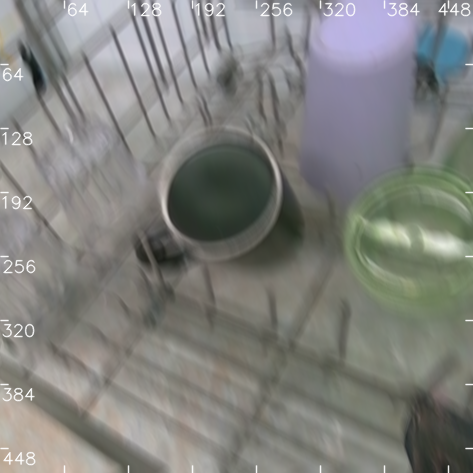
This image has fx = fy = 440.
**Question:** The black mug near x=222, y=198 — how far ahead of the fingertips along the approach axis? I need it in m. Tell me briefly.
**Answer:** Roughly 0.193 m ahead of the tips.

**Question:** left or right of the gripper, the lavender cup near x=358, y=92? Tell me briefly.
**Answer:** Right, judging by the image.

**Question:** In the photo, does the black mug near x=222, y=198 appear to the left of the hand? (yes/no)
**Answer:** no

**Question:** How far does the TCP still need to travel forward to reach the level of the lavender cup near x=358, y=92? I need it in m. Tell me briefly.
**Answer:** About 0.206 m, forward only.

